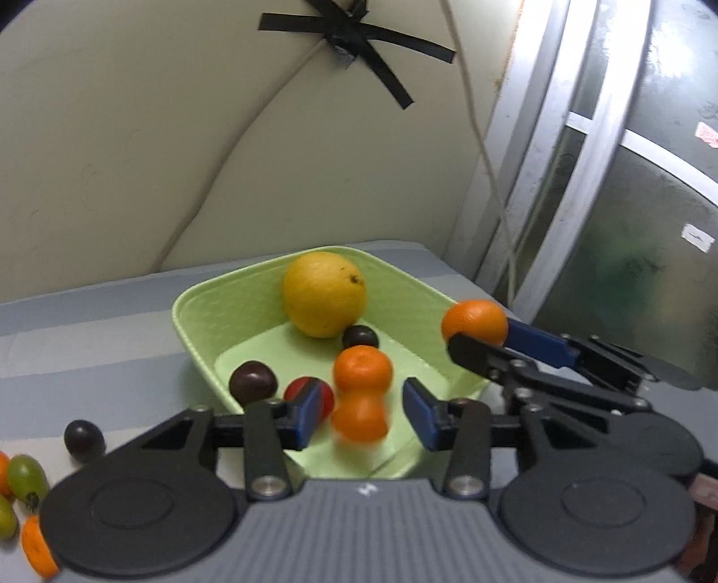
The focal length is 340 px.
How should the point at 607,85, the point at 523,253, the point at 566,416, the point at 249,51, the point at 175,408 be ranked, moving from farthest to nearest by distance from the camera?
the point at 523,253, the point at 607,85, the point at 249,51, the point at 175,408, the point at 566,416

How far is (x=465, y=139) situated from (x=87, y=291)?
1.676ft

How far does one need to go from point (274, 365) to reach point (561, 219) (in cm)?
37.6

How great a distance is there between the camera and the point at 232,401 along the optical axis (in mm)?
140

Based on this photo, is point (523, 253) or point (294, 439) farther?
point (523, 253)

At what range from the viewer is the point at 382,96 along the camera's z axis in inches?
12.60

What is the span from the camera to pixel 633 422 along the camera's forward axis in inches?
3.69

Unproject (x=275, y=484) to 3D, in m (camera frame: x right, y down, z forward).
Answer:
(-0.019, 0.036, 0.060)

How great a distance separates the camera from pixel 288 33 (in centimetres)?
22.7

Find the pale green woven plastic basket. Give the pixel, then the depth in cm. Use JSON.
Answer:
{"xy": [198, 323], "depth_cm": 20.1}

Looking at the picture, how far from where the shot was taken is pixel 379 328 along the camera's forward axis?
0.290 m

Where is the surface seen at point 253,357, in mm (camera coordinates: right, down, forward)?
(-85, 36, 235)

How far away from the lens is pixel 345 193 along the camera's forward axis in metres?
0.381

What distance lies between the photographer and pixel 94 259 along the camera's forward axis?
25.5 cm

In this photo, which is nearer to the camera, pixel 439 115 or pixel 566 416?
pixel 566 416

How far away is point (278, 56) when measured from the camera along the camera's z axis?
0.787ft

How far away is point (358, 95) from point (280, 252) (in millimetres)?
203

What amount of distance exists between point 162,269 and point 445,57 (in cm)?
41.5

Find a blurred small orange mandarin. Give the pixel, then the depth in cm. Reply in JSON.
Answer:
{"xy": [360, 418], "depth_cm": 17.2}
